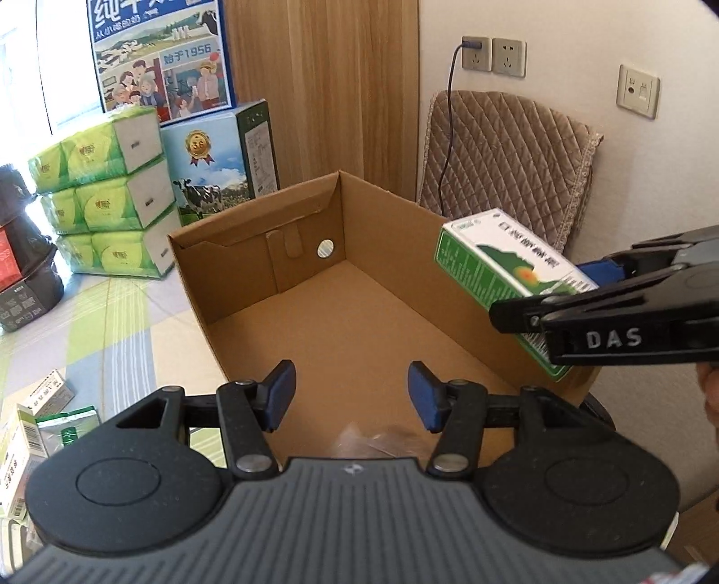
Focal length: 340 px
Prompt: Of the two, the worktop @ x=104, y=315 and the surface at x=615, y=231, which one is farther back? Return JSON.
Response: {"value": "surface at x=615, y=231"}

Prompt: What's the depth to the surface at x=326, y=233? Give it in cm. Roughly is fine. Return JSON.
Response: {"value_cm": 40}

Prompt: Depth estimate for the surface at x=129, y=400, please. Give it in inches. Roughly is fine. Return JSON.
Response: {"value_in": 11}

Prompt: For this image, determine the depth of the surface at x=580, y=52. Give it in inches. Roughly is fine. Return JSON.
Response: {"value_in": 16}

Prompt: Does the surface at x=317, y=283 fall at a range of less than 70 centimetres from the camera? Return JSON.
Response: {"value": true}

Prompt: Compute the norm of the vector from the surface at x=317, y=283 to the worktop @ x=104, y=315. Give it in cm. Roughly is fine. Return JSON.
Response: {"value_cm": 32}

